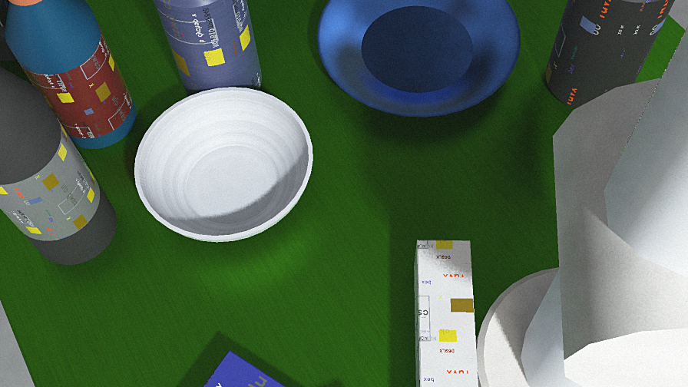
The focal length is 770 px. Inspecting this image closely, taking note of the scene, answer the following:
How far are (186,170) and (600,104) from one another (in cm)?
34.0

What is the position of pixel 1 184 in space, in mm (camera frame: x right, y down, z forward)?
(-200, -5, 446)

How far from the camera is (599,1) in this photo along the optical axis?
498 millimetres

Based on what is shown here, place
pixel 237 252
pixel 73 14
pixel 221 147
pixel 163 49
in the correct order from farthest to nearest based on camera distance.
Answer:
pixel 163 49 > pixel 221 147 > pixel 237 252 > pixel 73 14

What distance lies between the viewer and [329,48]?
0.613 metres

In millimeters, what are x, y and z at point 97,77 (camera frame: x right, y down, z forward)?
(-173, -82, 536)

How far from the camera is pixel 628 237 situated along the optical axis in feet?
0.925

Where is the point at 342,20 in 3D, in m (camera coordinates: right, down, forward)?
(-0.002, -0.143, 0.632)

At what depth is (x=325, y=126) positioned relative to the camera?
0.598 m

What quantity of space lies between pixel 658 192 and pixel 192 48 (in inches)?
14.44

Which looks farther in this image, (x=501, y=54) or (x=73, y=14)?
(x=501, y=54)

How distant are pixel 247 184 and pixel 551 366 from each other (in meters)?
0.262

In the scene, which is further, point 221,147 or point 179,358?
point 221,147

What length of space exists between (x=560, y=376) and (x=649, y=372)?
0.106m

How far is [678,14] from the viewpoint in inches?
68.93

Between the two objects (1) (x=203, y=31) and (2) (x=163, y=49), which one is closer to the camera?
(1) (x=203, y=31)

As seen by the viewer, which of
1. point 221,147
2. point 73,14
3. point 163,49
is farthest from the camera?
point 163,49

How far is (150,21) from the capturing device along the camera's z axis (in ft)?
2.155

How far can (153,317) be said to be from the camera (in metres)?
0.525

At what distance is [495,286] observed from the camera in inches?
20.79

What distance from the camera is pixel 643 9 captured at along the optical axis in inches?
19.31

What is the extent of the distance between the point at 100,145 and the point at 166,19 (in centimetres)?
12.8

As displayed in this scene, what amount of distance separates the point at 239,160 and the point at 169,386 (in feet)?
0.574
